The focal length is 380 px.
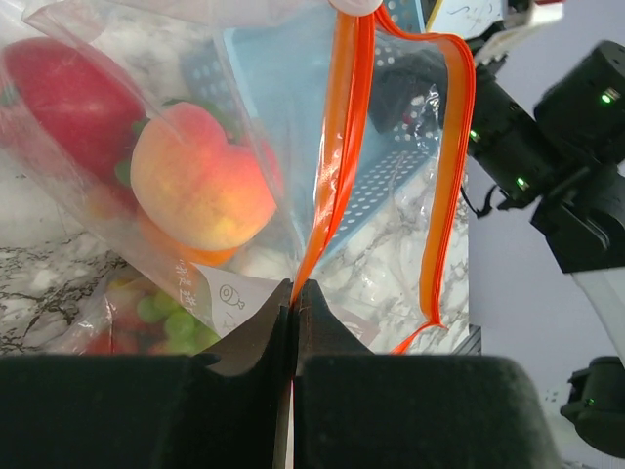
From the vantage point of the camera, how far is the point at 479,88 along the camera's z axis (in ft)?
1.092

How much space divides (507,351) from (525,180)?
0.704m

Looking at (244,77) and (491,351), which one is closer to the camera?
(244,77)

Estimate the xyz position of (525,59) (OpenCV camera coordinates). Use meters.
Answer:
(0.397, -0.342, 0.717)

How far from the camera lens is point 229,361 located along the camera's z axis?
0.238 feet

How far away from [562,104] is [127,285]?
349 mm

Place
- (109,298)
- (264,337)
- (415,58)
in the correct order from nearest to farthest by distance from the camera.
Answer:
(264,337) < (109,298) < (415,58)

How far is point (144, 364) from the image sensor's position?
33 mm

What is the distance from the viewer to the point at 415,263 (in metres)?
0.666

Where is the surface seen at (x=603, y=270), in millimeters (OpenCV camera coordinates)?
(238, 25, 314)

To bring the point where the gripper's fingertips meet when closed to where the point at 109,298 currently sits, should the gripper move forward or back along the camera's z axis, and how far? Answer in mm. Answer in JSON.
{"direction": "forward", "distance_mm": 102}

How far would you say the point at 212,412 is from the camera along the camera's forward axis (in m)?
0.040

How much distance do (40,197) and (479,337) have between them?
0.931 meters

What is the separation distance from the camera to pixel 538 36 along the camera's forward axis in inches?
27.35

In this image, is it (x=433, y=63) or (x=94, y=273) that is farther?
(x=433, y=63)

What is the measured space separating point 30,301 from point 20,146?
0.343ft

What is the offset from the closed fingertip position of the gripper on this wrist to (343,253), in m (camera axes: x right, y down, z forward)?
(0.043, 0.000, 0.364)

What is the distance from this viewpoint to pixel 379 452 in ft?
0.094

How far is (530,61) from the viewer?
0.712 metres

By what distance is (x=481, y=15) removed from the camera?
1.985 ft

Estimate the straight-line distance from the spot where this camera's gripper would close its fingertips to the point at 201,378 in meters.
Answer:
0.113

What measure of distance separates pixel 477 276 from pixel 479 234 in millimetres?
101

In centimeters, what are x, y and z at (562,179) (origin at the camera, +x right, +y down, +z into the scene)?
(20.2, -4.9, 31.0)

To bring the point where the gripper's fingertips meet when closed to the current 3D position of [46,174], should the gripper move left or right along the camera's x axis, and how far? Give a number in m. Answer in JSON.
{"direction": "left", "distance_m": 0.172}

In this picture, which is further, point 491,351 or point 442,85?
point 491,351

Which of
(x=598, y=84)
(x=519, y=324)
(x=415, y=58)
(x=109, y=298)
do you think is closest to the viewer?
(x=109, y=298)

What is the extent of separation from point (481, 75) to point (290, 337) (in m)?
0.332
